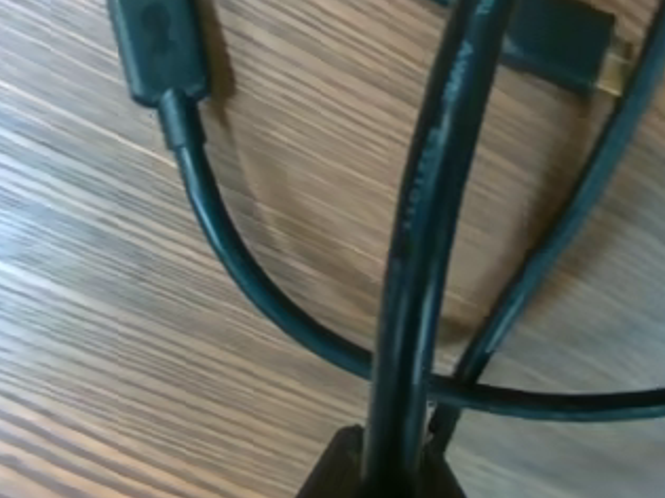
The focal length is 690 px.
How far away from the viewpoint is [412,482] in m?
0.07

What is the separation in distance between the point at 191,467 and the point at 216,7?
10.3 centimetres

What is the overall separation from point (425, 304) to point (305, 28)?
0.08 meters

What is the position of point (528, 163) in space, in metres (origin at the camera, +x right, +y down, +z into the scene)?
(0.041, -0.018, 0.138)

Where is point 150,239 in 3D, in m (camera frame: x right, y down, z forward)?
(-0.037, -0.002, 0.145)

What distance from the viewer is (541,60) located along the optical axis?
0.12 metres

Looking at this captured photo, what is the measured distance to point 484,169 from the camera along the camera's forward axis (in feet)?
0.46

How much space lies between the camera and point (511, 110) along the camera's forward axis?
5.30 inches

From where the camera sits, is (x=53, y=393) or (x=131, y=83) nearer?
(x=131, y=83)

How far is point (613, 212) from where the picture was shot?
14.2cm

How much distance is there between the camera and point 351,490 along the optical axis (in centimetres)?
7.6

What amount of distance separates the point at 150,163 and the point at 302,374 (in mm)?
56

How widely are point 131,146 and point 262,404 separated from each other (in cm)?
6.4

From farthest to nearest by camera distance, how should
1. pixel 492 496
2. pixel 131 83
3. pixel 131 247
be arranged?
pixel 492 496, pixel 131 247, pixel 131 83

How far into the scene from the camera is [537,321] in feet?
0.50

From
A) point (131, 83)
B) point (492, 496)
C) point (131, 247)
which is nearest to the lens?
point (131, 83)

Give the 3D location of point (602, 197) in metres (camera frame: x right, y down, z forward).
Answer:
(0.058, -0.011, 0.141)

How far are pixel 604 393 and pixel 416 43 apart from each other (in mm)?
92

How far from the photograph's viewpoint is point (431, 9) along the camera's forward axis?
0.420 ft

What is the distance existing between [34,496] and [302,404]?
67 millimetres

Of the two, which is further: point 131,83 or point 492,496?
point 492,496

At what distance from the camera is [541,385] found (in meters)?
0.16
